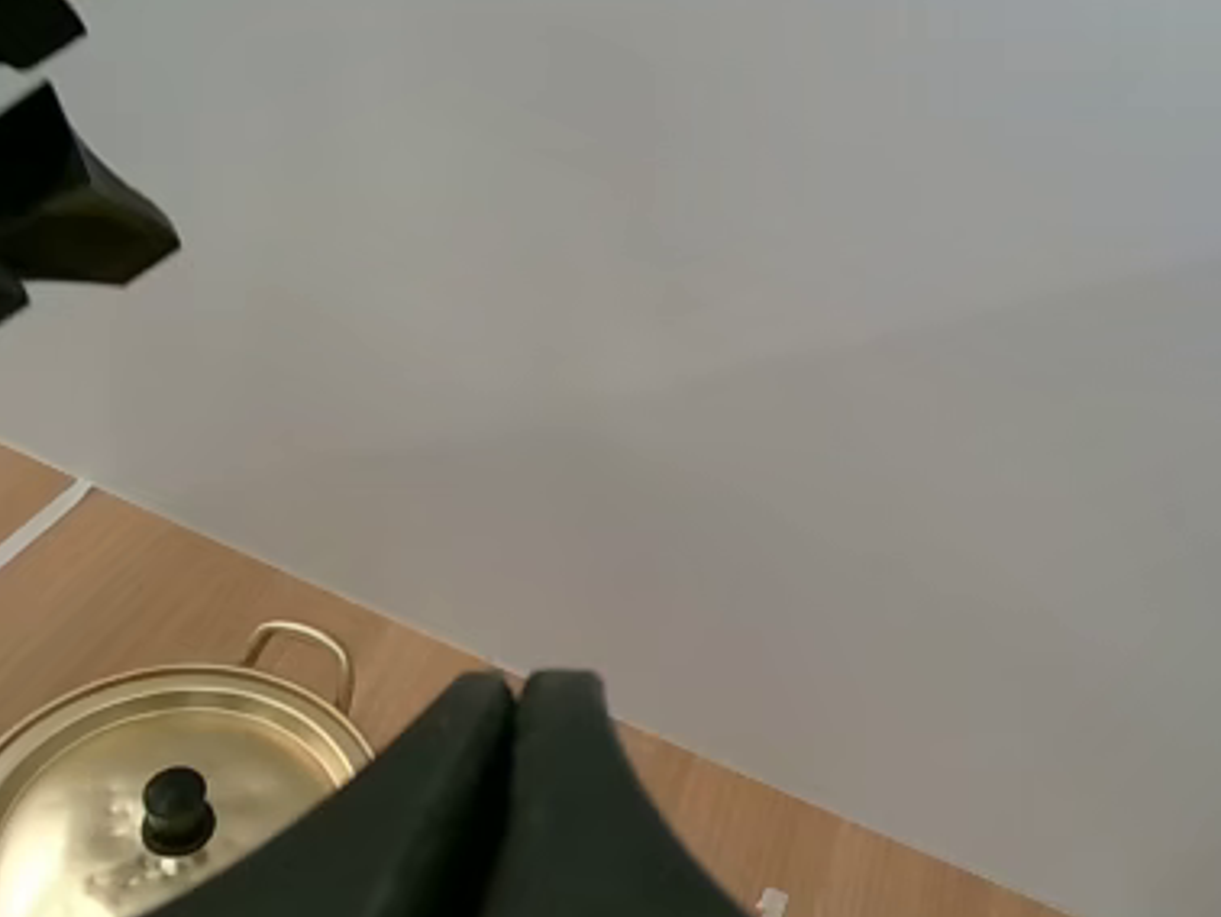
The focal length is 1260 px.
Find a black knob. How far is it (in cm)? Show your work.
Pixel: (176, 799)
Opposite edges: (179, 766), (179, 854)
Size in the image = 854 - 766 = 88 px
Actual size: about 3.4 cm
Depth = focal length * actual size / size in the image = 1260 * 3.4 / 88 = 48.7 cm
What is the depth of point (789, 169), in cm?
47.8
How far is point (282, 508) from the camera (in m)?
0.687
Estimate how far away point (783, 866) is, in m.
0.623
